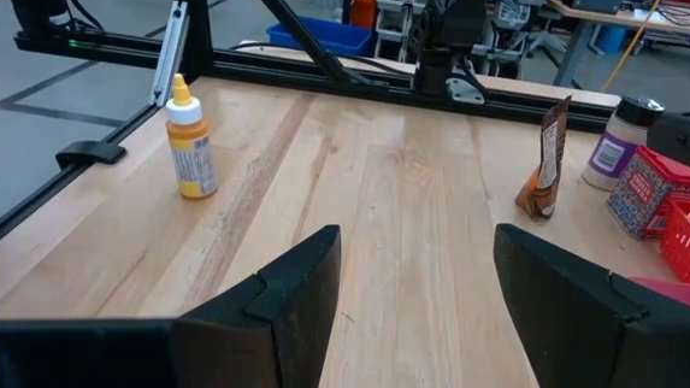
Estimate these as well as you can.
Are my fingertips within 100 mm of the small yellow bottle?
no
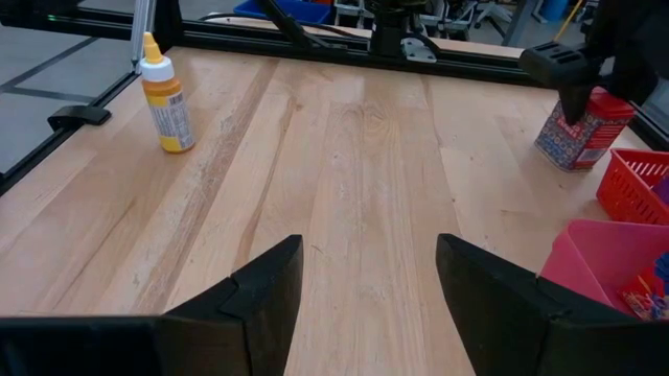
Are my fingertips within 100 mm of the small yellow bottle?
no
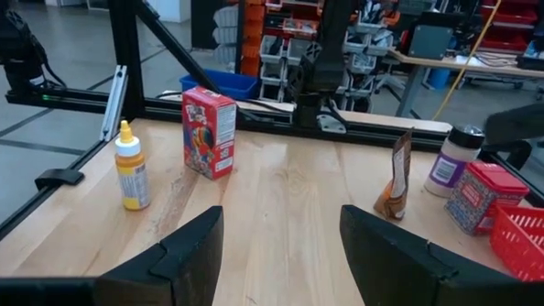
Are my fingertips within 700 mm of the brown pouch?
yes
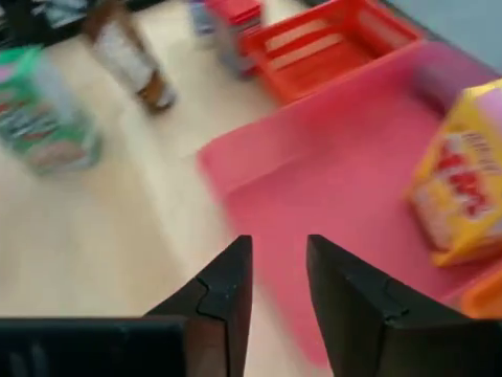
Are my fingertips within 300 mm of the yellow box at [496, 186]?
yes
